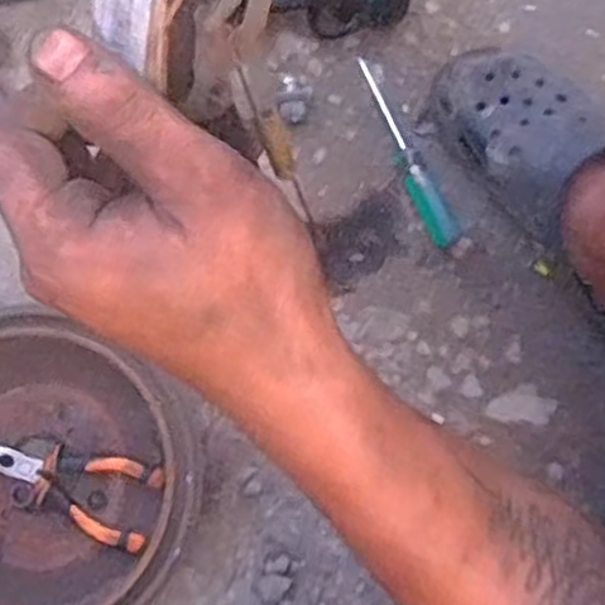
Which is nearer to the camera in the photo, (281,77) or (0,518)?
(0,518)

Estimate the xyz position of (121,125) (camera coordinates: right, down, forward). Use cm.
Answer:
(-4.7, -4.6, 21.6)

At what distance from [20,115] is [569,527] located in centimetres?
22.7

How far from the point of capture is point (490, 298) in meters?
0.709

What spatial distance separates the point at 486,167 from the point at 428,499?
479mm

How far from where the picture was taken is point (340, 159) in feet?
2.357

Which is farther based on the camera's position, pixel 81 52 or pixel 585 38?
pixel 585 38

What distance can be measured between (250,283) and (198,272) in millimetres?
16

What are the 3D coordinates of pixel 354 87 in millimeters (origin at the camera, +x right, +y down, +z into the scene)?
(45, -188, 732)

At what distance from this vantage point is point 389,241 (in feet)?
2.321

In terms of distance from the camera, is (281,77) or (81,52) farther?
(281,77)

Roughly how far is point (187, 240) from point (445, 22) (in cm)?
59.0

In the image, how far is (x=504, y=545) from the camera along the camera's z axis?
28.6cm

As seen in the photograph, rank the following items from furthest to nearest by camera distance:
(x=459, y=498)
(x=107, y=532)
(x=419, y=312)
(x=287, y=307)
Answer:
(x=419, y=312) > (x=107, y=532) > (x=459, y=498) > (x=287, y=307)

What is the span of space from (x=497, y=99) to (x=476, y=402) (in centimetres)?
24.2

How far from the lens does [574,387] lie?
0.702 m

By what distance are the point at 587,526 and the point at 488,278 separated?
411 mm

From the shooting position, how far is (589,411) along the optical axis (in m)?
0.699

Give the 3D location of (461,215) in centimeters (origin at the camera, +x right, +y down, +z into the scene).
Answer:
(13.1, -7.3, 71.2)

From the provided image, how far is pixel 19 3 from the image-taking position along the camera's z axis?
714 millimetres

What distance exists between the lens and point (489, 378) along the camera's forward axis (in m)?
0.702

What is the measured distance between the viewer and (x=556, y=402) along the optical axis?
2.298 feet

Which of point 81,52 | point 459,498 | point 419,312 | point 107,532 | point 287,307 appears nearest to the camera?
point 81,52
